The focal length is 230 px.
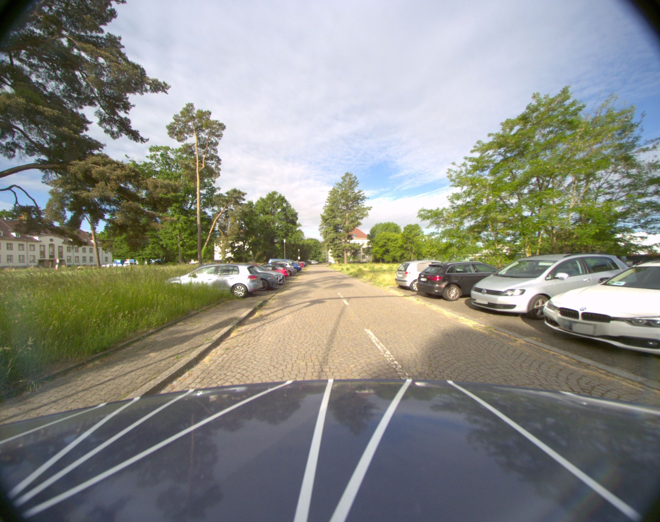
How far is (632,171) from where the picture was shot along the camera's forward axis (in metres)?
12.9

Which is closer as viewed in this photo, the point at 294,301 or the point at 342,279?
the point at 294,301

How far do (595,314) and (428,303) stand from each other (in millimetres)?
5246

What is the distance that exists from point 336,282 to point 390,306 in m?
9.90

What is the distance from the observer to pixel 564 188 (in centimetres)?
1527

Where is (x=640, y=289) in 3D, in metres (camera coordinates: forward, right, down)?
(4.88, 6.50, 0.54)

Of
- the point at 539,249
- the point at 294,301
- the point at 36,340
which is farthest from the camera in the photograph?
the point at 539,249

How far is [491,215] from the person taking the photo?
1324cm

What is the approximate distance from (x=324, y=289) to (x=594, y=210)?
14.2 meters

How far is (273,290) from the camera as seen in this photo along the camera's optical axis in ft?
45.1

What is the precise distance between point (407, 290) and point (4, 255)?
120376mm

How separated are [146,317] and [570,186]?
2188cm

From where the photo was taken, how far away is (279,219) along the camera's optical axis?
78.9 m

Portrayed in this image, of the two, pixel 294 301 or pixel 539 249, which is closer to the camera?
pixel 294 301

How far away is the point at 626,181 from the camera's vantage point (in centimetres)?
1198

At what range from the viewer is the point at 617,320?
3580mm

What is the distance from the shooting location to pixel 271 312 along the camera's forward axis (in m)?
7.94

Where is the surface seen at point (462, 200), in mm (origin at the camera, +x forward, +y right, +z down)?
(13844, 7820, -3768)

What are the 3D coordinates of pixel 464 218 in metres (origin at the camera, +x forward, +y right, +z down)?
(13.81, 7.93, -2.66)

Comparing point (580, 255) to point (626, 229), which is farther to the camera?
point (580, 255)

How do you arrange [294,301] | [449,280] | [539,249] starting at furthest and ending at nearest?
[539,249] > [294,301] > [449,280]

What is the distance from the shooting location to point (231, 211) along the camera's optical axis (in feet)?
179

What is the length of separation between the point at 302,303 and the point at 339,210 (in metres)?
68.3
